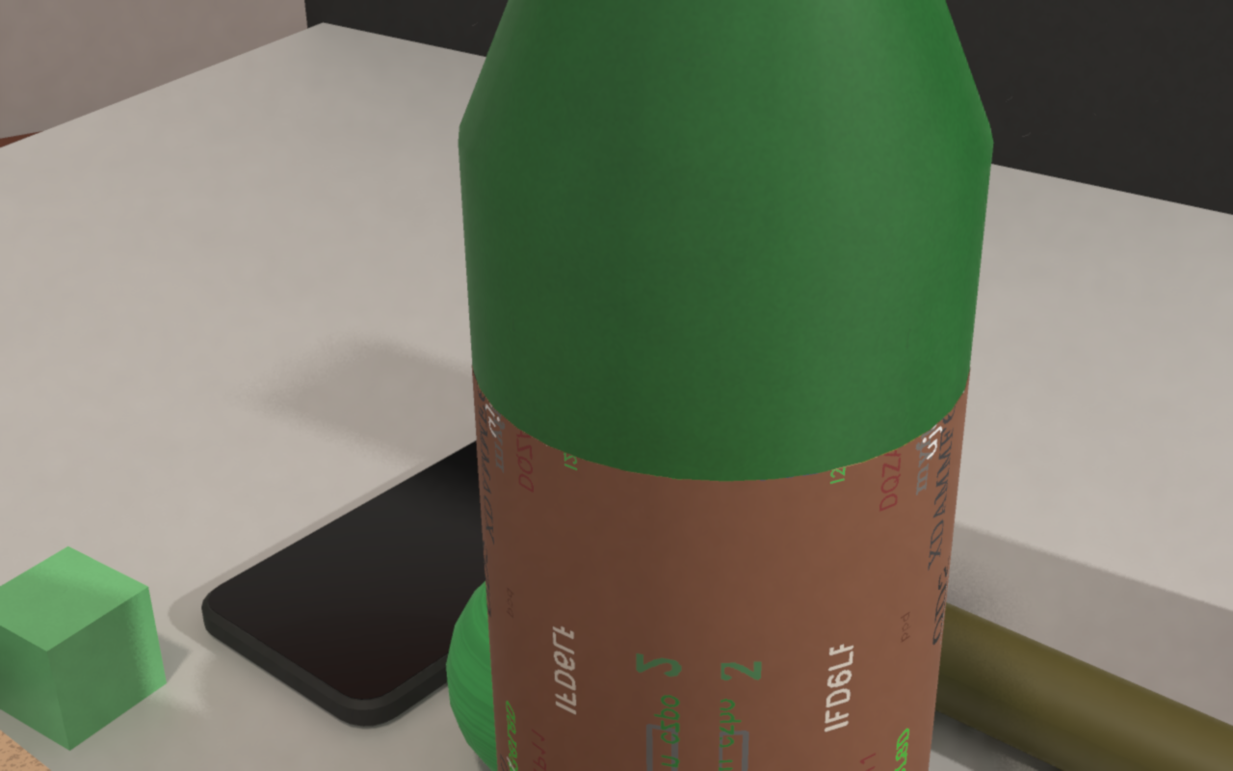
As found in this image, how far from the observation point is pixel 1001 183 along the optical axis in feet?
2.273

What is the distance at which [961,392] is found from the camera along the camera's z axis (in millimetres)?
244

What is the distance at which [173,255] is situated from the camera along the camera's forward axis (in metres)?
0.642

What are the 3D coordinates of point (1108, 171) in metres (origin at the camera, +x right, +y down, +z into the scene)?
(0.201, -0.088, 0.684)

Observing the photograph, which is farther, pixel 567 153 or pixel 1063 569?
pixel 1063 569

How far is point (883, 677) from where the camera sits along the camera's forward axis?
25.2cm

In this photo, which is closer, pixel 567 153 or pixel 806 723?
pixel 567 153

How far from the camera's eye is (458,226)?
0.662 meters

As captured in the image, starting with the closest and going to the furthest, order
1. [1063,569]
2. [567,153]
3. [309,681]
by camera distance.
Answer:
[567,153]
[309,681]
[1063,569]

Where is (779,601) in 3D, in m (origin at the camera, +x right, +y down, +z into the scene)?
(0.023, 0.030, 0.235)

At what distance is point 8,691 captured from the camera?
1.335 ft

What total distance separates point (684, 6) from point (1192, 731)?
232 millimetres

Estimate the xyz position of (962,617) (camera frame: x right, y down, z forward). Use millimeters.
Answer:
(83, 55, 400)

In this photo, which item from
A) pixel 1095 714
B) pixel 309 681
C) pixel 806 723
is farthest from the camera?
pixel 309 681

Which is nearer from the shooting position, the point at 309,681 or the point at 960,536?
the point at 309,681

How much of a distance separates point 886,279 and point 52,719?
0.874 ft

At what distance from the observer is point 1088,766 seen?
37.4 cm

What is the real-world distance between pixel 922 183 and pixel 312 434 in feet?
1.124

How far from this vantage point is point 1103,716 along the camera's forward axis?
372 millimetres

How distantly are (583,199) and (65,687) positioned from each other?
0.789 feet

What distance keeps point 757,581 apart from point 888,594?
0.075 ft

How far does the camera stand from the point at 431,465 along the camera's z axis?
1.621ft

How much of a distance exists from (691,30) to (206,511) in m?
0.323
